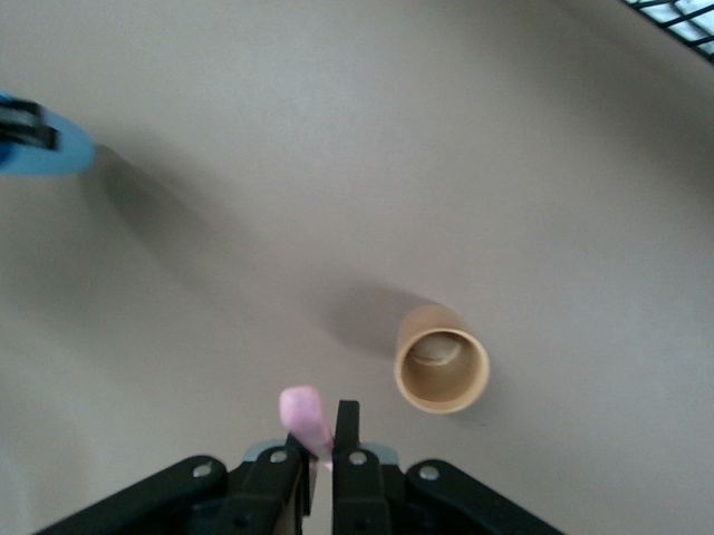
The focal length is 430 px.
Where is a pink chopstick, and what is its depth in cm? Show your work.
Pixel: (305, 417)
Endpoints: (288, 431), (327, 419)
Size in pixels = √((327 − 288)² + (431 − 419)²) = 41 px
True size ≈ 1.1 cm
Distance from the camera = focal length × true size / size in pixels = 430 × 1.1 / 41 = 11.5 cm
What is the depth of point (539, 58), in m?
0.470
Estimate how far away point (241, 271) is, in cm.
52.7
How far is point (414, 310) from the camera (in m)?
0.508
